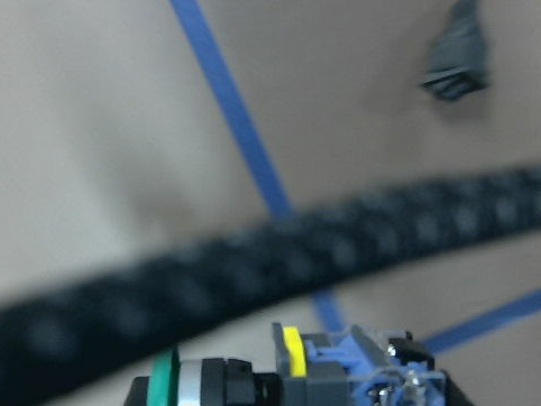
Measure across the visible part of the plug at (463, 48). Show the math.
Real size ≈ 2.0 cm
Edge pixels: (430, 48), (486, 48)
Size in the image = 486 - 430 = 56 px
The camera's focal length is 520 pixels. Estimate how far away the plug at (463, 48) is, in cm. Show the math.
Depth = focal length * real size / size in the image = 520 * 2.0 / 56 = 18.6 cm
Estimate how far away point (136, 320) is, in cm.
14.5
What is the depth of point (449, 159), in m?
0.222
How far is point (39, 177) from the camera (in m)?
0.225
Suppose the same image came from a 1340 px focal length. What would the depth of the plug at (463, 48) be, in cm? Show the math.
Depth = focal length * real size / size in the image = 1340 * 2.0 / 56 = 47.9 cm
